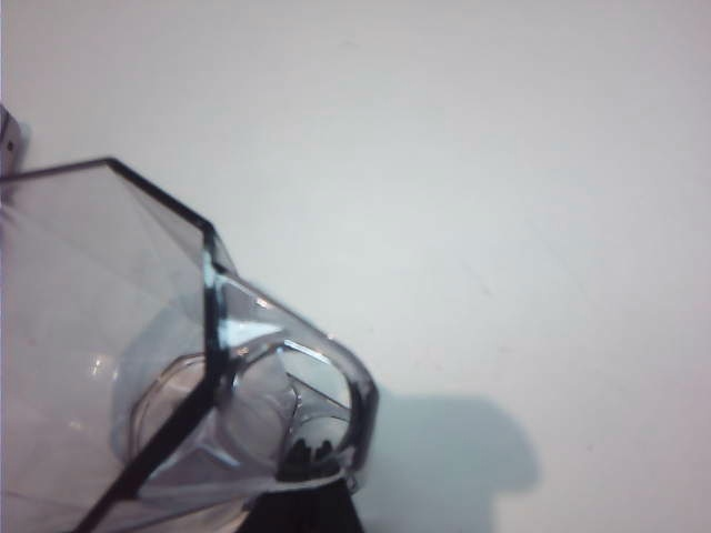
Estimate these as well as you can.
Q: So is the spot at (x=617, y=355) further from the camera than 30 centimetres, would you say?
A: No
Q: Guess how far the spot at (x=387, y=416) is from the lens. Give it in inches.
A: 7.2
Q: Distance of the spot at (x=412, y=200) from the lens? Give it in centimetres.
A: 22.3
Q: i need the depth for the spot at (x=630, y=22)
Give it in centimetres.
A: 25.9
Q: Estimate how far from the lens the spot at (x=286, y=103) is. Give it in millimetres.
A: 255
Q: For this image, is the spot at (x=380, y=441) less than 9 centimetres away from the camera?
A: No
